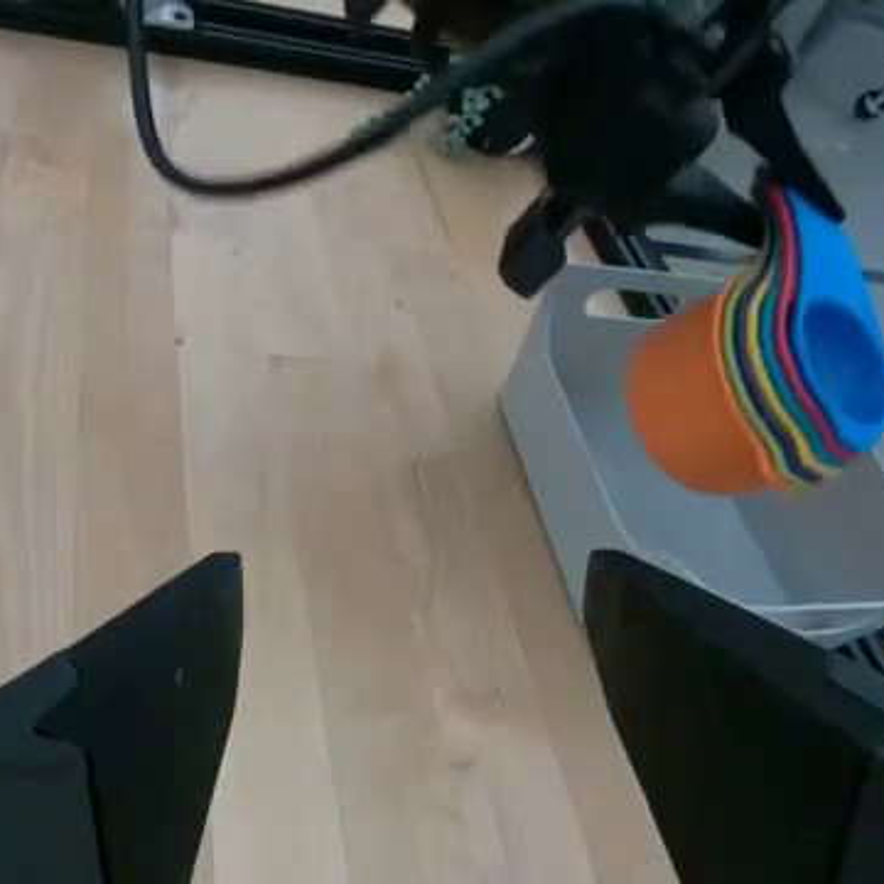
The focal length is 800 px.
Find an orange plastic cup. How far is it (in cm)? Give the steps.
Position in the image: (683, 408)
Edge pixels: (665, 320), (719, 491)
Apparent size = √((719 − 665)² + (491 − 320)²) = 179 px
True size ≈ 7.2 cm
Distance = focal length × true size / apparent size = 800 × 7.2 / 179 = 32.2 cm
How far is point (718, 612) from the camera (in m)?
0.08
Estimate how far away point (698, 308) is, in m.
0.32
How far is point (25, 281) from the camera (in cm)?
40.8
